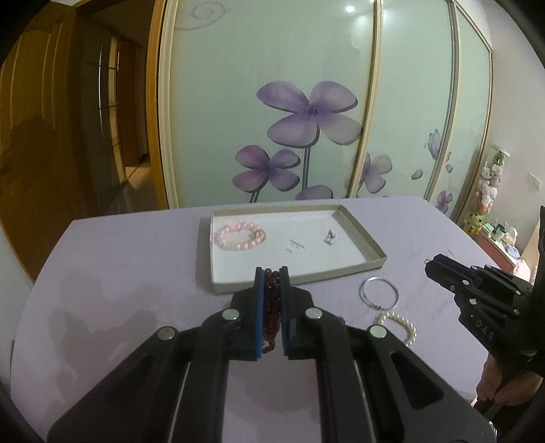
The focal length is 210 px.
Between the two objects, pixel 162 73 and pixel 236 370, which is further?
pixel 162 73

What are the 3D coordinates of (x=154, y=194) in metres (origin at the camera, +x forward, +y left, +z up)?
(2.118, 1.355, 0.323)

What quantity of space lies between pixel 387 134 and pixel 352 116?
0.887 feet

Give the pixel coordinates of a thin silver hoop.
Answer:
[379, 292]

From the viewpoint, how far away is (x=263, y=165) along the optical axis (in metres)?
0.799

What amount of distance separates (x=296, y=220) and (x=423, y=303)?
308 mm

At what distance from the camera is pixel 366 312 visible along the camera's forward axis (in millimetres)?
266

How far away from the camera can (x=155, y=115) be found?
553 mm

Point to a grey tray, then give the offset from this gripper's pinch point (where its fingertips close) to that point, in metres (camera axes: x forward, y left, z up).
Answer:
(370,247), offset (0.244, -0.191, -0.014)

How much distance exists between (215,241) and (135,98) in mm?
3553

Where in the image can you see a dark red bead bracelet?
(271, 307)

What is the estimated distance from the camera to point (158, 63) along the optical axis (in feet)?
1.510

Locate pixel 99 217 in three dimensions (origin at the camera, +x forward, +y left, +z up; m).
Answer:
(0.393, 0.433, 0.012)

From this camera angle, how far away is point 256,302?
3.31 inches

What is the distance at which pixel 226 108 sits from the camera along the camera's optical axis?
2.087 ft

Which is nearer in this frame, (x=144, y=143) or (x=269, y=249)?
(x=269, y=249)

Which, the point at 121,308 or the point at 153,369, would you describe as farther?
the point at 121,308

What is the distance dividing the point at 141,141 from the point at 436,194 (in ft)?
13.259

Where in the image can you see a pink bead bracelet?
(238, 235)

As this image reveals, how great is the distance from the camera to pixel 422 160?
1047 millimetres

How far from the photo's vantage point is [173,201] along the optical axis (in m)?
0.758
